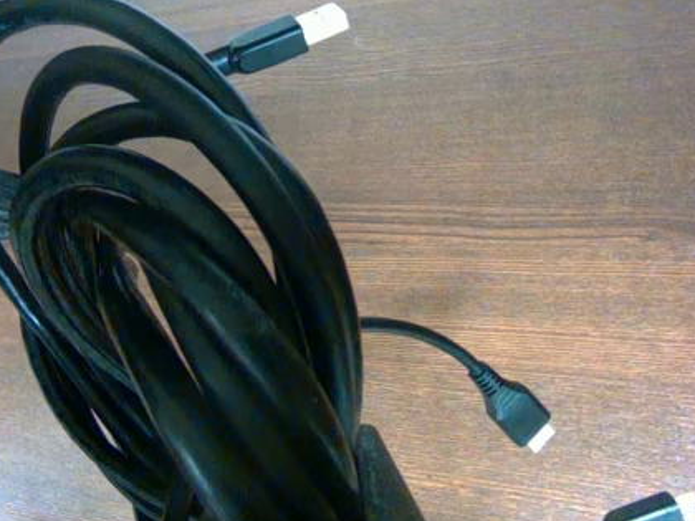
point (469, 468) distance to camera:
352 millimeters.
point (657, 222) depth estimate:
390 millimeters.
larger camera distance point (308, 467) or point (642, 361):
Point (642, 361).
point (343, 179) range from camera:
471 millimeters.
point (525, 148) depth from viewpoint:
441 millimeters.
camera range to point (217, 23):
605 millimeters.
